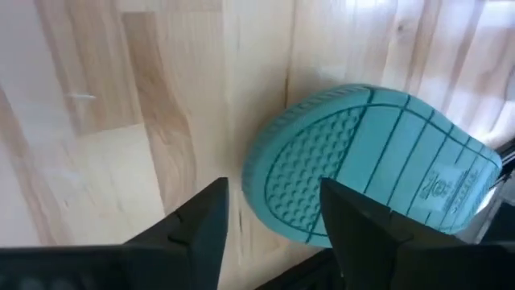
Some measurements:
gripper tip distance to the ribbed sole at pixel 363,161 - 0.074 metres
